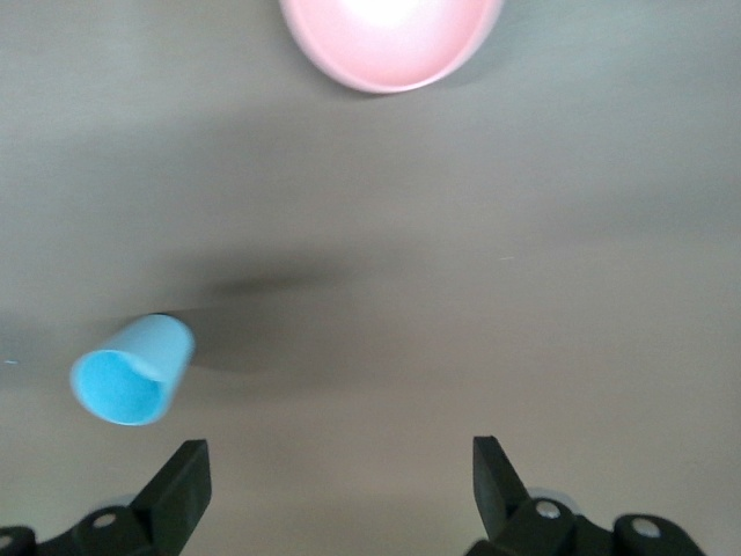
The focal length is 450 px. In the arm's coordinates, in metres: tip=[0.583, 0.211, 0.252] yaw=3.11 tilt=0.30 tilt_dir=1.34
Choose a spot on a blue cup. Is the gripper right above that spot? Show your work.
Blue cup: pixel (124, 381)
Going straight down, the gripper lands at: (375, 234)
Offset right in the picture ≈ -0.226 m
Offset up in the picture ≈ -0.123 m
Picture right, in the arm's axes = (cos(yaw), sin(yaw)) = (cos(3.11), sin(3.11)) = (-1.000, 0.032)
Picture up, in the arm's axes = (-sin(yaw), cos(yaw)) = (-0.032, -1.000)
Move = offset right × picture right + offset up × picture up = -0.226 × (-1.000, 0.032) + (-0.123) × (-0.032, -1.000) = (0.230, 0.116) m
New position = tip + move = (0.583, 0.211) + (0.230, 0.116) = (0.813, 0.327) m
Length of the move = √(0.230² + 0.116²) = 0.258 m
Lined up (within 0.02 m)? 0.258 ≥ 0.02, so no
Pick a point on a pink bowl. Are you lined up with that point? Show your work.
Pink bowl: pixel (376, 45)
Going straight down, the gripper lands at: (375, 234)
Offset right in the picture ≈ 0.003 m
Offset up in the picture ≈ 0.147 m
Picture right, in the arm's axes = (cos(yaw), sin(yaw)) = (cos(3.11), sin(3.11)) = (-1.000, 0.032)
Picture up, in the arm's axes = (-sin(yaw), cos(yaw)) = (-0.032, -1.000)
Move = offset right × picture right + offset up × picture up = 0.003 × (-1.000, 0.032) + 0.147 × (-0.032, -1.000) = (-0.008, -0.147) m
New position = tip + move = (0.583, 0.211) + (-0.008, -0.147) = (0.575, 0.064) m
Length of the move = √((-0.008)² + (-0.147)²) = 0.147 m
Lined up (within 0.02 m)? 0.147 ≥ 0.02, so no
